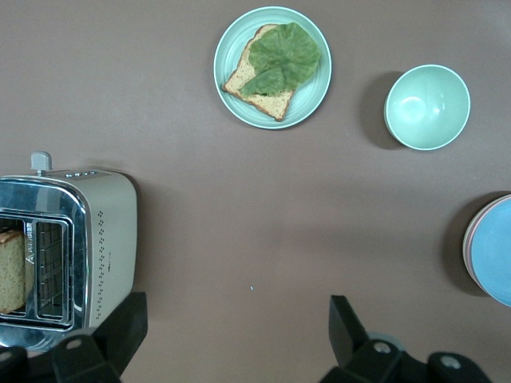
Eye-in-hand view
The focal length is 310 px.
the leaf near (284,56) actual length: 14.8 cm
the light blue plate near (309,95) real width: 19.9 cm
straight-line distance the light blue plate near (309,95) to the leaf near (284,56): 7.7 cm
gripper opening for the leaf near (284,56): 10.1 cm
